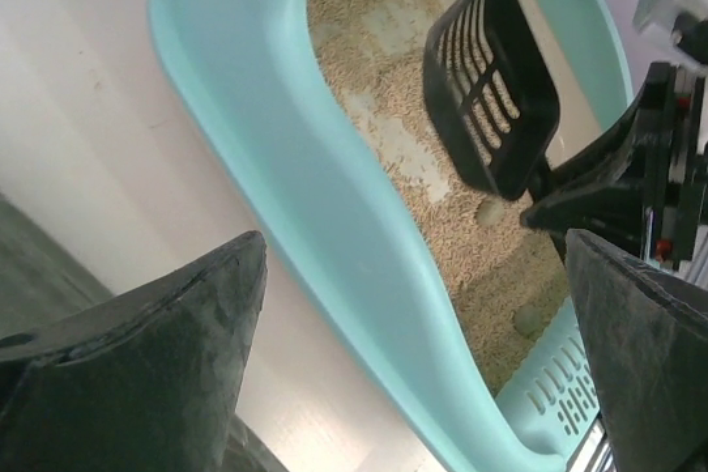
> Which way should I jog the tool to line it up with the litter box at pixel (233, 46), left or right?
left
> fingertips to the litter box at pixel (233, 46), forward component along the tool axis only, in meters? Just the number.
0.126
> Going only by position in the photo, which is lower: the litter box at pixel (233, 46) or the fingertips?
the fingertips
